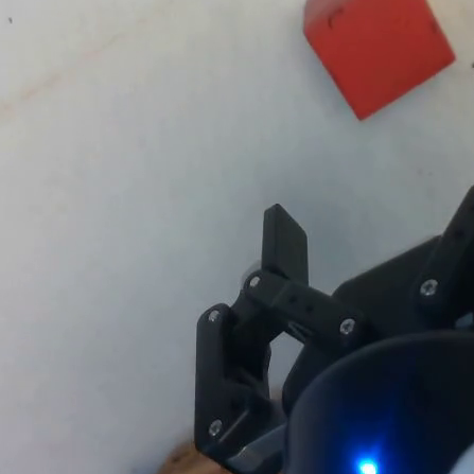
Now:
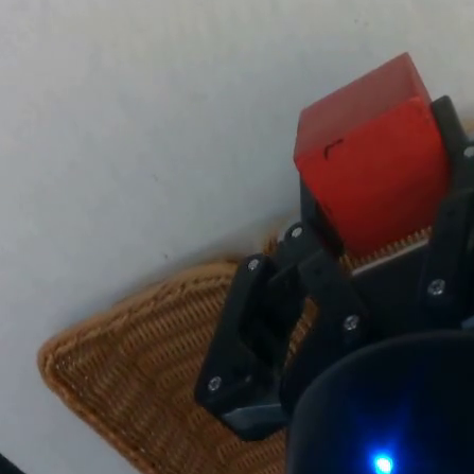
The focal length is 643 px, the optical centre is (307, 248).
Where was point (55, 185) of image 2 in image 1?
[104, 344]
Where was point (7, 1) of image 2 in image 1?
[42, 180]
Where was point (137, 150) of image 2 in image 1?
[188, 307]
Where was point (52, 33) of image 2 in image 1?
[93, 207]
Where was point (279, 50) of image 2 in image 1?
[337, 206]
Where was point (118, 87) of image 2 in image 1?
[165, 252]
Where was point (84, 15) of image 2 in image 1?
[126, 188]
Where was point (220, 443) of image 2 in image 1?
out of view
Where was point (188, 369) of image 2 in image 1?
out of view
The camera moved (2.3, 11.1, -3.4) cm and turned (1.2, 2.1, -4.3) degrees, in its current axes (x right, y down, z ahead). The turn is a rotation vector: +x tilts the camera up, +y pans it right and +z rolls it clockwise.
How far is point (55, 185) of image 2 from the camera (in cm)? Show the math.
In image 1: (104, 344)
Lens distortion: small
Without the rotation = (104, 344) rotated by (-1.2, -2.1, 4.3) degrees = (70, 342)
Parallax in y = 342 − 185 = 157 px
Pixels from centre = 342 − 248 = 94 px
Depth = (focal length × move down − pixels from centre × move ahead) / parallax = (643 × 11.1 − 94 × (-3.4)) / 157 = (7137.3 − (-319.6)) / 157 = 7456.9 / 157 = 47.5 cm
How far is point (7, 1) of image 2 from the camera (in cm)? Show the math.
In image 1: (42, 180)
Lens distortion: small
Without the rotation = (42, 180) rotated by (-1.2, -2.1, 4.3) degrees = (20, 172)
Parallax in y = 172 − 1 = 171 px
Pixels from centre = 172 − 248 = -76 px
Depth = (focal length × move down − pixels from centre × move ahead) / parallax = (643 × 11.1 − (-76) × (-3.4)) / 171 = (7137.3 − 258.4) / 171 = 6878.9 / 171 = 40.2 cm
